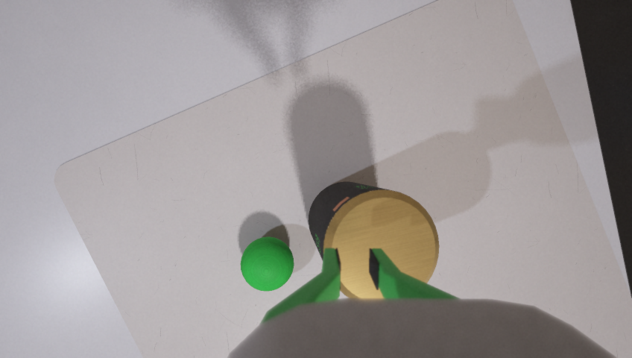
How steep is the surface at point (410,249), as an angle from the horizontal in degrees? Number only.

0

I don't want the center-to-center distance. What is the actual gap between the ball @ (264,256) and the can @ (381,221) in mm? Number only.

21

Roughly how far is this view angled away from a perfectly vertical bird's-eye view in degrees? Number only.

6

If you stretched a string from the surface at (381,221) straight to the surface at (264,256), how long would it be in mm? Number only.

112

